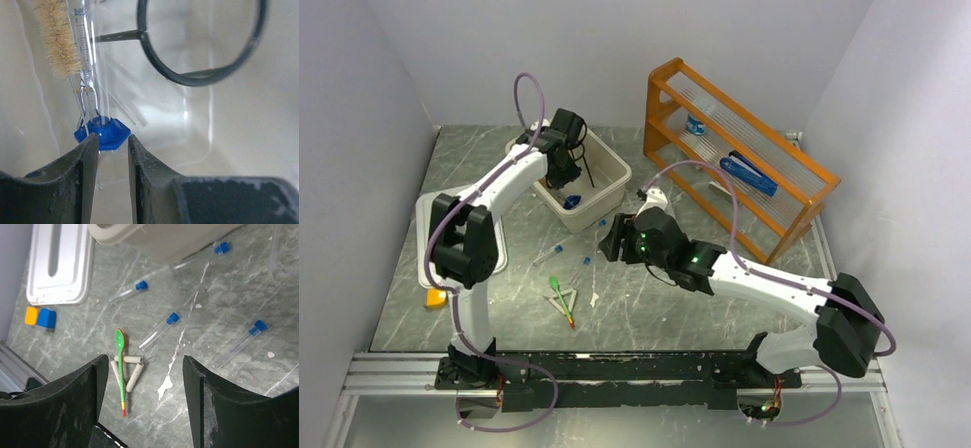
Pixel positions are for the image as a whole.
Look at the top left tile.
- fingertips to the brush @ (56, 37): 9.3 cm
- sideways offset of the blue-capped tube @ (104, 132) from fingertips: 1.1 cm left
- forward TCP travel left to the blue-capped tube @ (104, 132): 2.6 cm
